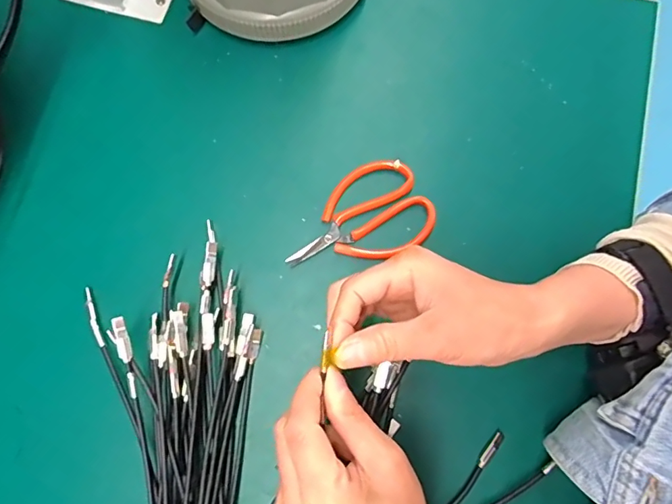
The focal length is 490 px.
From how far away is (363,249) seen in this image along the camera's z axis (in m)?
0.370

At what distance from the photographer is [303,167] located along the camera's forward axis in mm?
395

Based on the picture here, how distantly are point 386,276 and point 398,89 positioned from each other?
205 mm

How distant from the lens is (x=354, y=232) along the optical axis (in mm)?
372

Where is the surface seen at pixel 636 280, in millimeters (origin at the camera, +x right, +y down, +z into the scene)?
(185, 18, 298)

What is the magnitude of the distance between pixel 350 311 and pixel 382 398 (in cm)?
10.7

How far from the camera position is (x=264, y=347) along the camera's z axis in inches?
14.24

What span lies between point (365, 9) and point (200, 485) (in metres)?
0.390

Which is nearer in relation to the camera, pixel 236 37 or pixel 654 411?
pixel 654 411

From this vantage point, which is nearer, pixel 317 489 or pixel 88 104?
pixel 317 489

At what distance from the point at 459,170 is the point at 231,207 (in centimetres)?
18.5

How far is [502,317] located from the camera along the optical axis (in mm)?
256

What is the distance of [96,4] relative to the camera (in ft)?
1.403

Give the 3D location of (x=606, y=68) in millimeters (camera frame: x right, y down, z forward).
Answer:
(219, -148, 393)

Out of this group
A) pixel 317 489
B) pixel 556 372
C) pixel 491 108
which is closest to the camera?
pixel 317 489

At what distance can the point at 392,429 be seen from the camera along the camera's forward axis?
34.3cm

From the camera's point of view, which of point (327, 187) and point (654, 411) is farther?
point (327, 187)

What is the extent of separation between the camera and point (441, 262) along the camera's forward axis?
0.881ft

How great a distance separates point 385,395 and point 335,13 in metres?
0.304

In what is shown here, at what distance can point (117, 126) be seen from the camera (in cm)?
41.3

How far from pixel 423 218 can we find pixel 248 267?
141mm

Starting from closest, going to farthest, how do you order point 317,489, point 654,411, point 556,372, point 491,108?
point 317,489 → point 654,411 → point 556,372 → point 491,108

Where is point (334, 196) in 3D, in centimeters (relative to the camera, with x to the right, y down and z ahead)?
(-0.1, -4.3, 37.7)
